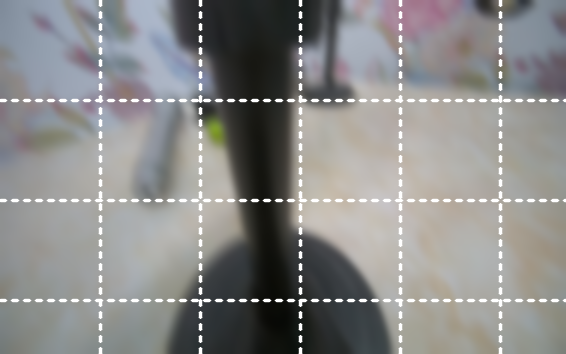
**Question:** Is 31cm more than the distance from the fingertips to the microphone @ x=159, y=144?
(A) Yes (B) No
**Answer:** A

